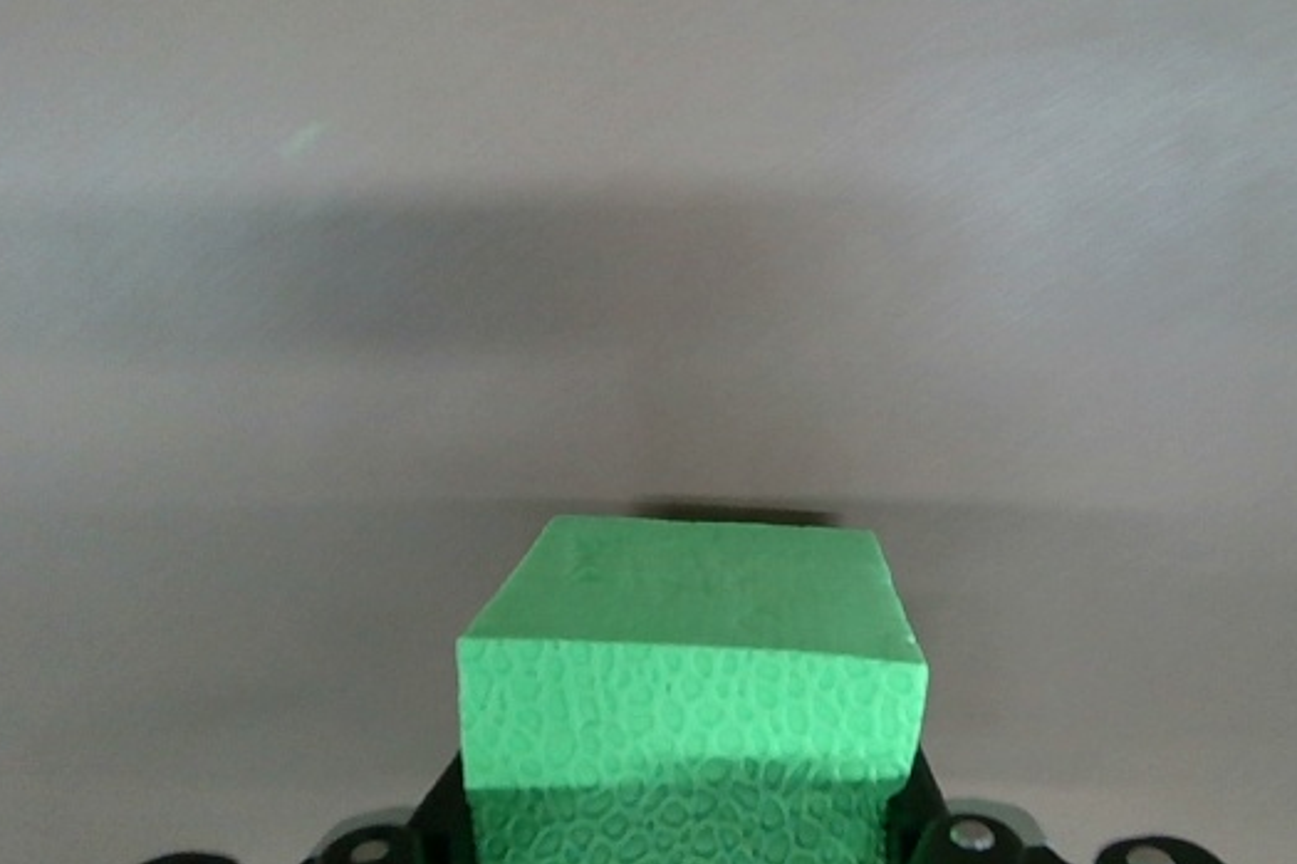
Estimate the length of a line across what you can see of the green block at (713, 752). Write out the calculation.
Physical size ≈ 5.7 cm
Opposite edges: (464, 752), (914, 752)
Apparent size = 914 − 464 = 450 px
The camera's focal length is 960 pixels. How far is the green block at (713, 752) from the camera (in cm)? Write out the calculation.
Depth = focal length × physical size / apparent size = 960 × 5.7 / 450 = 12.2 cm
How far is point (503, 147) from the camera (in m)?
0.183
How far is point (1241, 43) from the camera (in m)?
0.176
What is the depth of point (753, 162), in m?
0.182
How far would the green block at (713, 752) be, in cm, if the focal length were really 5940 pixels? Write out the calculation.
Depth = focal length × physical size / apparent size = 5940 × 5.7 / 450 = 75.2 cm
